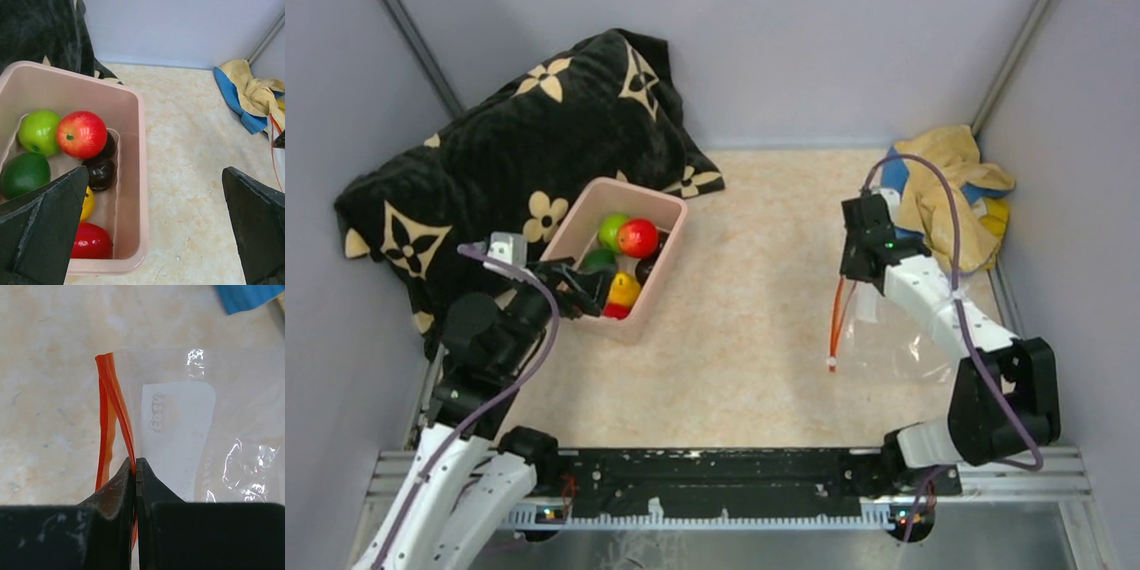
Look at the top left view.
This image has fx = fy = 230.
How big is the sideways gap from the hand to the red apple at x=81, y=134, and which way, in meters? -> 0.111 m left, more or less.
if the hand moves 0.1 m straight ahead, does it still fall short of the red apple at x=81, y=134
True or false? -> True
